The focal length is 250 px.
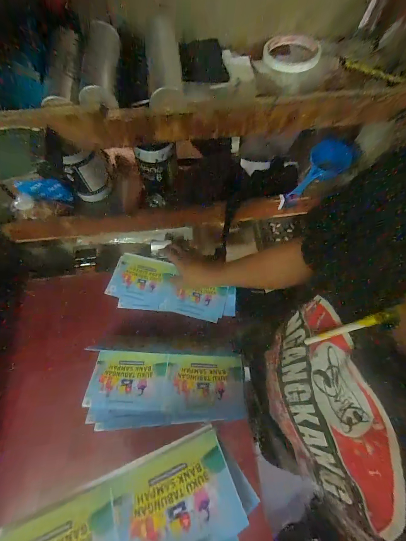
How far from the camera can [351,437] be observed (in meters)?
0.235

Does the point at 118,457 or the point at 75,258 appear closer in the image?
the point at 118,457

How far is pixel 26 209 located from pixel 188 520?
25.41 inches

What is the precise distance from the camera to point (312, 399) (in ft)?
0.969

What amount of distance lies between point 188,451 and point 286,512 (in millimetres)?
147

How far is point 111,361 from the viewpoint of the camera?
0.528m

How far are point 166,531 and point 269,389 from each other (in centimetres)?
22.8

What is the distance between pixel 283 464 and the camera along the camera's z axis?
1.214 ft

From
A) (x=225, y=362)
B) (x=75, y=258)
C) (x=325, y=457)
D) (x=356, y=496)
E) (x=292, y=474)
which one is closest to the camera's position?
(x=356, y=496)

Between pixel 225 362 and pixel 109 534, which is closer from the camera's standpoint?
pixel 109 534

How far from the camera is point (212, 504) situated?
31.3 centimetres

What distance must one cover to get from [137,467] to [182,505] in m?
0.076

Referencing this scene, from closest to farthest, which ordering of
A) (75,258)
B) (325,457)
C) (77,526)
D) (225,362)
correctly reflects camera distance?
(325,457) < (77,526) < (225,362) < (75,258)

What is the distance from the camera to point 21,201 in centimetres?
55.4

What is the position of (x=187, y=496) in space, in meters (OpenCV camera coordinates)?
(-0.020, 0.291, 0.322)

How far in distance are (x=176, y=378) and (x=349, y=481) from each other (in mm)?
321

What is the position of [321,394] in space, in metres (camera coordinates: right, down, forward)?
(0.133, 0.140, 0.282)

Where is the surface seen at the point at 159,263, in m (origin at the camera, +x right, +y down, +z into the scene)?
(-0.122, -0.020, 0.702)

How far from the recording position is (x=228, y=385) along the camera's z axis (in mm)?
487

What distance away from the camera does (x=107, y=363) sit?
52.8 centimetres

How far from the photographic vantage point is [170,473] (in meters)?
0.340

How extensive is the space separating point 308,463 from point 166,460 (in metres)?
0.193
